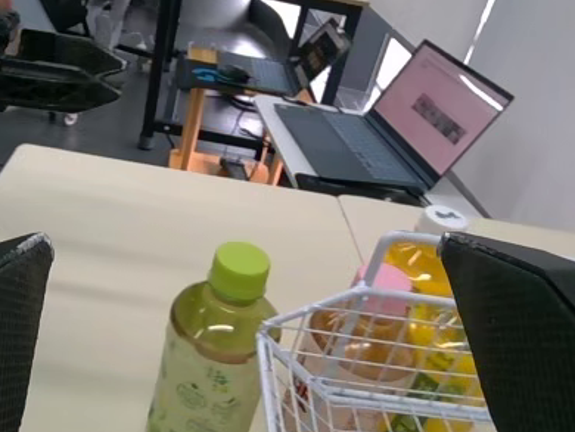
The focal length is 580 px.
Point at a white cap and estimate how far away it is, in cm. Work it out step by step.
Location: (437, 220)
Opposite edges: (420, 217), (467, 224)
Apparent size = √((467 − 420)² + (224 − 217)²) = 48 px
True size ≈ 2.8 cm
Distance = focal length × true size ÷ apparent size = 580 × 2.8 ÷ 48 = 33.8 cm
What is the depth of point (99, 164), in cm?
68.2
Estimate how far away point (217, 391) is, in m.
0.305
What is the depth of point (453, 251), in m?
0.100
